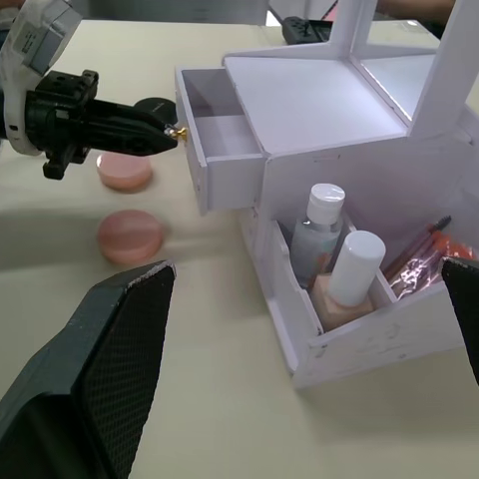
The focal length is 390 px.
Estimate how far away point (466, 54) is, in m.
0.245
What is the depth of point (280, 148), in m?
0.272
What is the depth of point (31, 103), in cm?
27.2
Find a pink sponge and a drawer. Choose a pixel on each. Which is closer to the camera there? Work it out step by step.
Pink sponge: pixel (130, 234), depth ~ 34.3 cm
Drawer: pixel (226, 159), depth ~ 26.1 cm
Depths: 26.1 < 34.3
Answer: drawer
